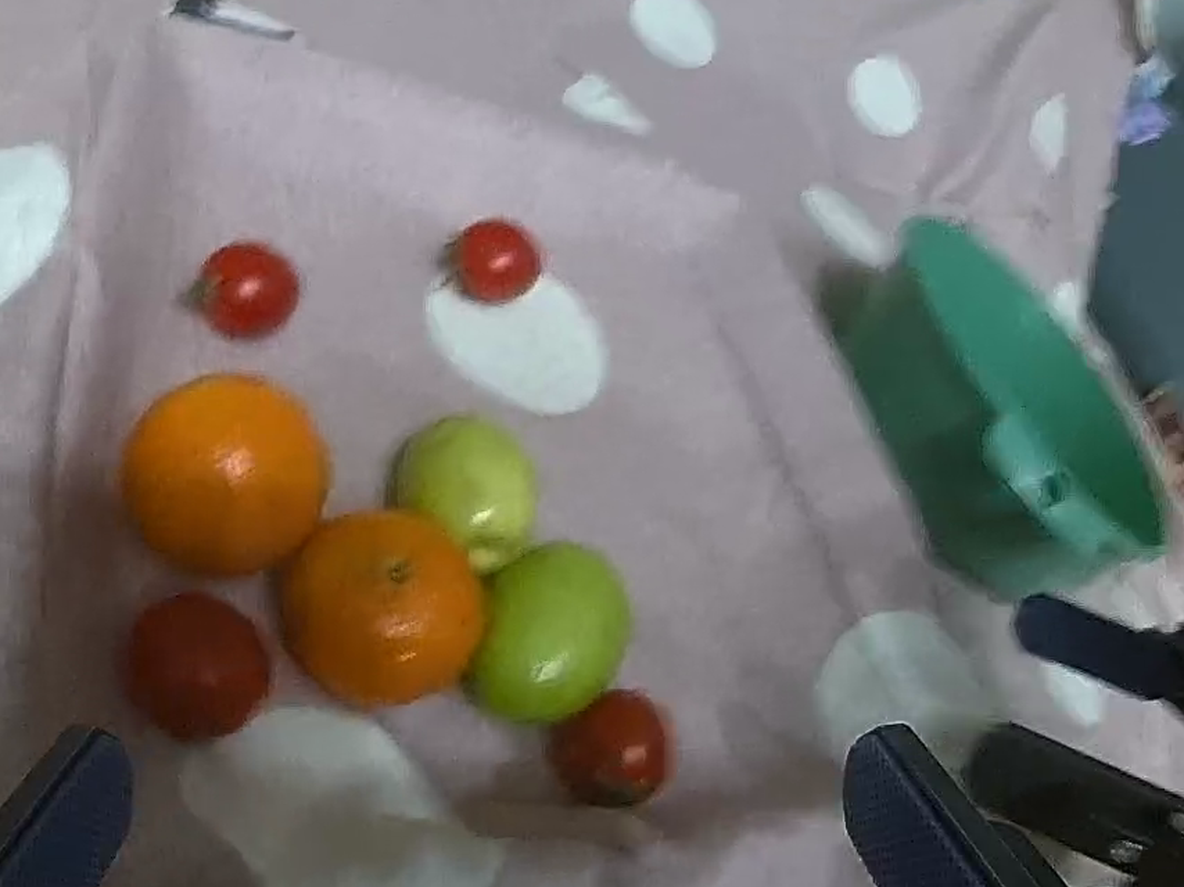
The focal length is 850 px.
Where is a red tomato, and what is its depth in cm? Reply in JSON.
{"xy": [612, 746], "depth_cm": 19.1}
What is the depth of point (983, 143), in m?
0.598
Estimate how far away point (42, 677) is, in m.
0.138
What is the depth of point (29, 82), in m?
0.229
